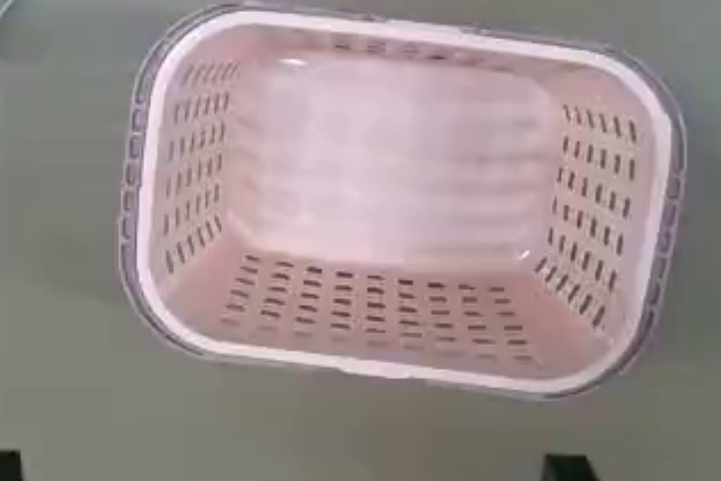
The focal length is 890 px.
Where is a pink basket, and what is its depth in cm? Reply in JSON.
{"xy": [377, 306], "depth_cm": 59.1}
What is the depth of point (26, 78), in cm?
64.9
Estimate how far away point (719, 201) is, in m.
0.65
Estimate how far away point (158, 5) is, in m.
0.64
